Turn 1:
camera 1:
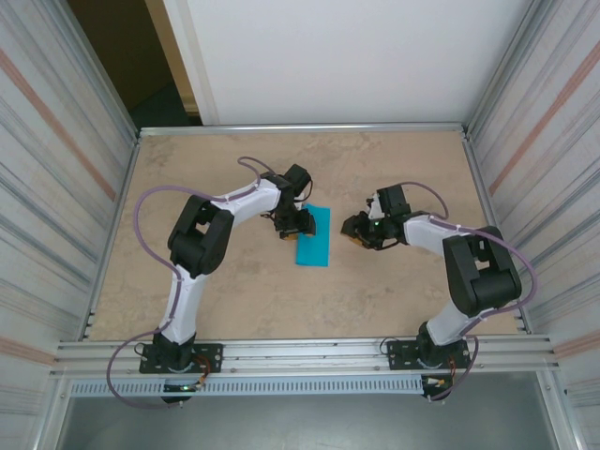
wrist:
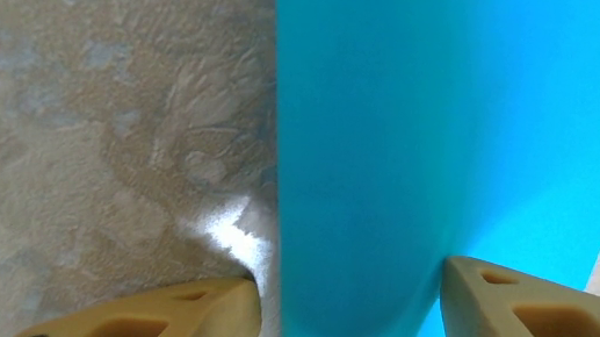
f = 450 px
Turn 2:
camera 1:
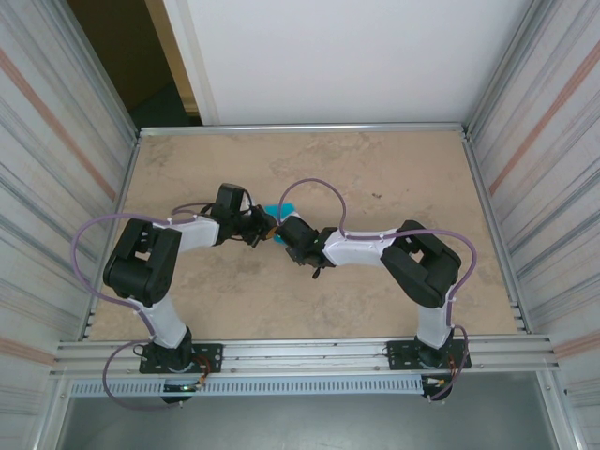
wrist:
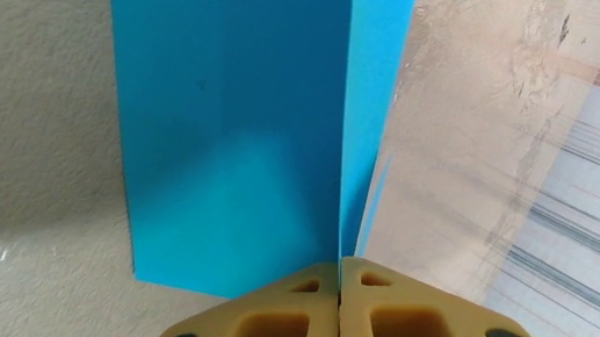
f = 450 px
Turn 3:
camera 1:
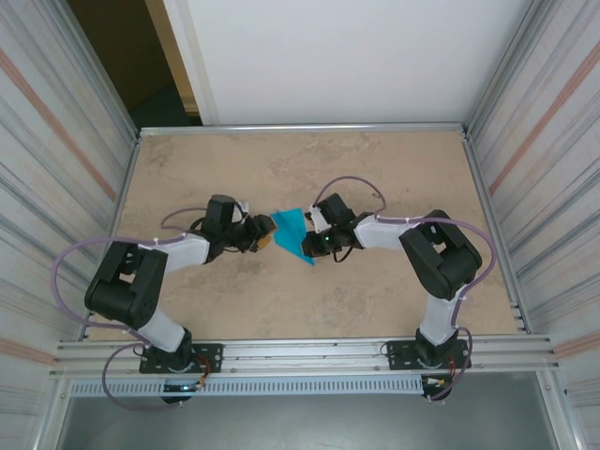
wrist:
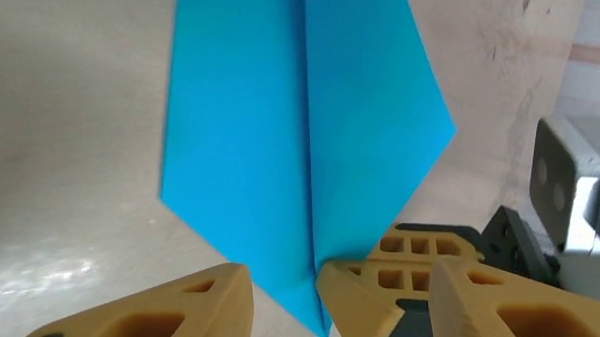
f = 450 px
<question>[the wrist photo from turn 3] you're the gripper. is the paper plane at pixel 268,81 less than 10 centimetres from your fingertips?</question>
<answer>Yes</answer>
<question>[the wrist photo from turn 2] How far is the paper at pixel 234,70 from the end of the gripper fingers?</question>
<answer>That's about 4.7 centimetres.</answer>
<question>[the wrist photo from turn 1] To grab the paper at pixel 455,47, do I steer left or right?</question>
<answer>Going by the photo, right.</answer>
